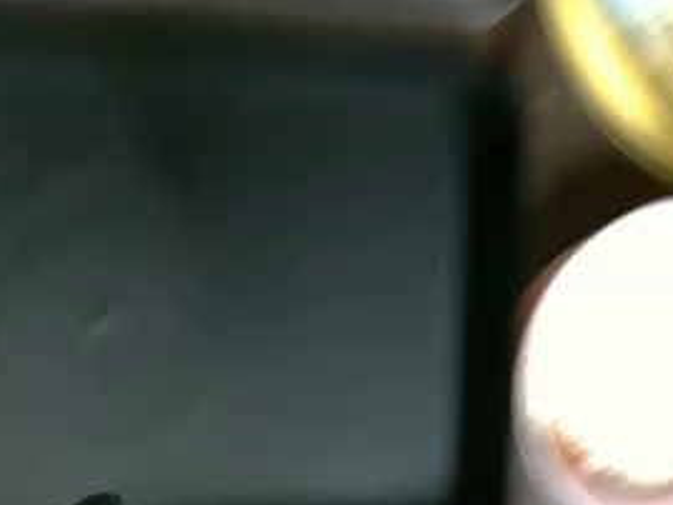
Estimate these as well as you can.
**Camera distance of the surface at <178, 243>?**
That's 28.3 cm.

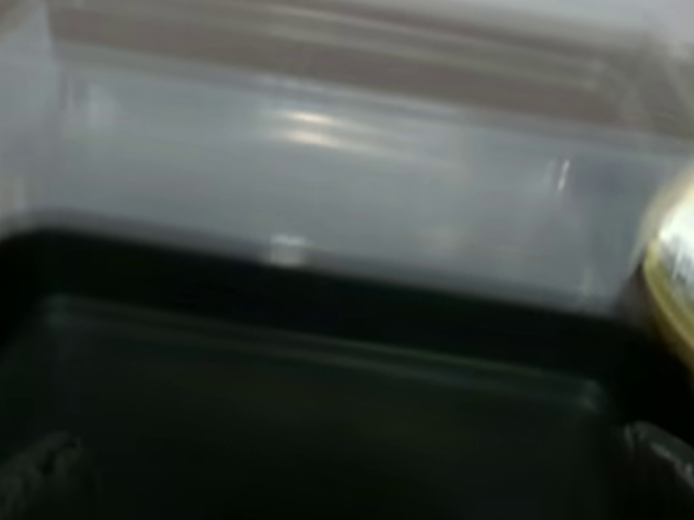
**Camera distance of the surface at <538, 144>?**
That's 24.4 cm.

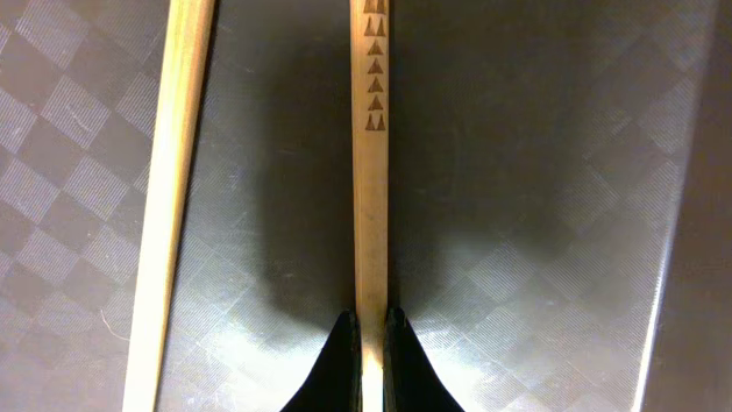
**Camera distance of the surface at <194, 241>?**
That's 9.4 cm.

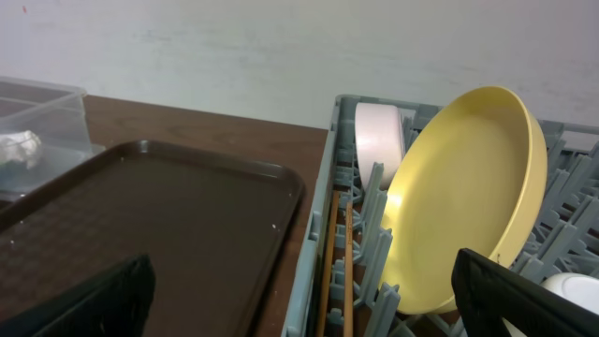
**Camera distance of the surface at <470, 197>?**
That's 24.0 cm.

